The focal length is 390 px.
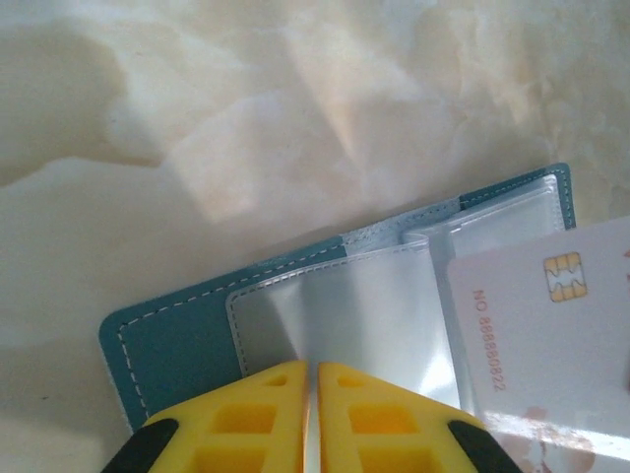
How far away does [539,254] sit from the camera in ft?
0.306

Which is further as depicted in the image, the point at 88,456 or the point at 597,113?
the point at 597,113

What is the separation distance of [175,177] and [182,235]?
12 millimetres

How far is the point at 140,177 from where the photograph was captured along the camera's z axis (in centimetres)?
7.9

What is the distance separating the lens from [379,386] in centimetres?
7.6

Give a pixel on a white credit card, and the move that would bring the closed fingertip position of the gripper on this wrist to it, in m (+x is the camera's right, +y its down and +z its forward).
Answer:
(541,345), offset (0.057, -0.008, 0.001)

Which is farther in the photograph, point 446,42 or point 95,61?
point 446,42

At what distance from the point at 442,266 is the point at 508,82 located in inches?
2.74

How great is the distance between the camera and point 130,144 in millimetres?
78

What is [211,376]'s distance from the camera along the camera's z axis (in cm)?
8.7

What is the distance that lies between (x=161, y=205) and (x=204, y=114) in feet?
0.072

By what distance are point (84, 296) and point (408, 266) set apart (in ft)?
0.266

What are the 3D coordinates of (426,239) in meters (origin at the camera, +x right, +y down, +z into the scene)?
(0.035, 0.000, 0.114)

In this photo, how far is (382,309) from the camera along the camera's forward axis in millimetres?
107

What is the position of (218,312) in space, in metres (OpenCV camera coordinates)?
(-0.020, 0.016, 0.087)

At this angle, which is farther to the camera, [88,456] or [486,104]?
[486,104]

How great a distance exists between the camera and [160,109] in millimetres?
80

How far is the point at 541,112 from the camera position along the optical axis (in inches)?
5.56
